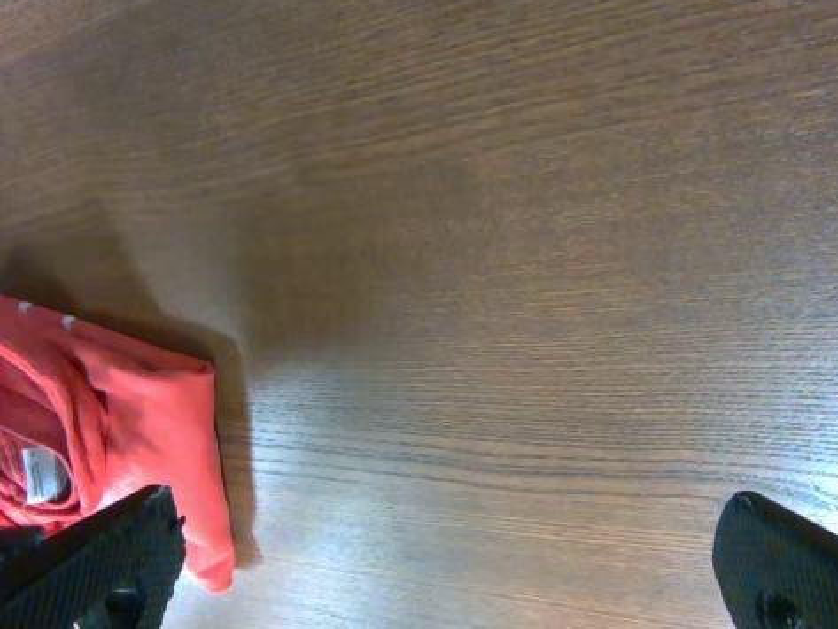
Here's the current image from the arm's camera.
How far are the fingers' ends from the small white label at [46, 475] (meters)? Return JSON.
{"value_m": 0.357}
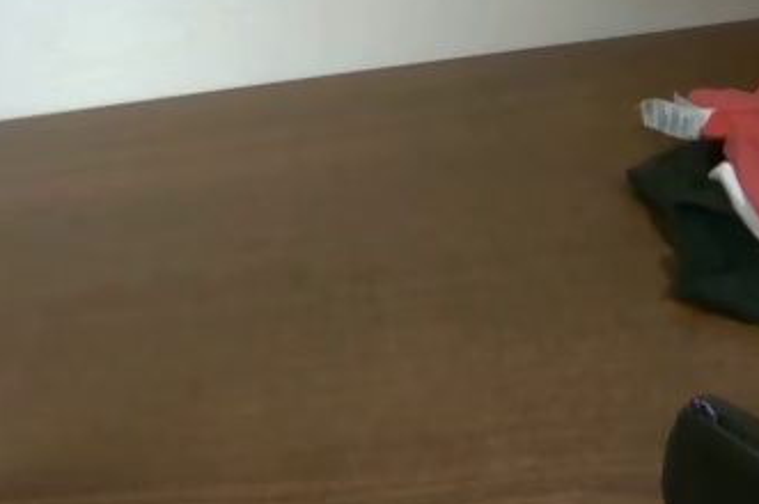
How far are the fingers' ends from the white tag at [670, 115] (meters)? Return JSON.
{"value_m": 0.426}
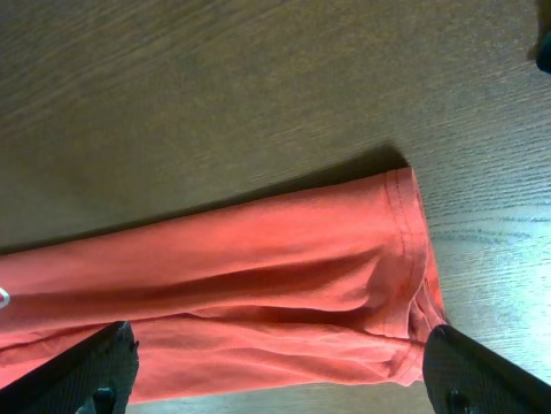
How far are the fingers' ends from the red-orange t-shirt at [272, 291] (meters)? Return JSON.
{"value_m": 0.164}
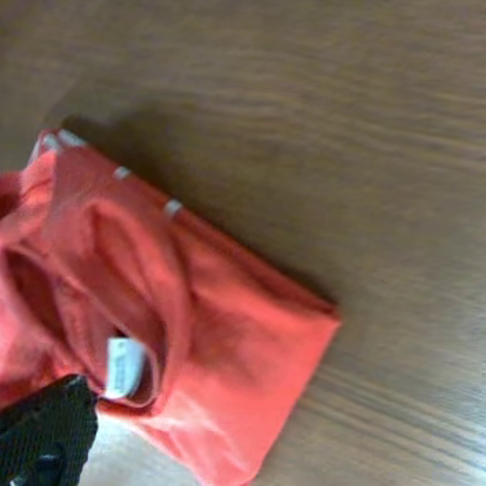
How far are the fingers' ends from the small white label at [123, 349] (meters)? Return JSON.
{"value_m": 0.182}
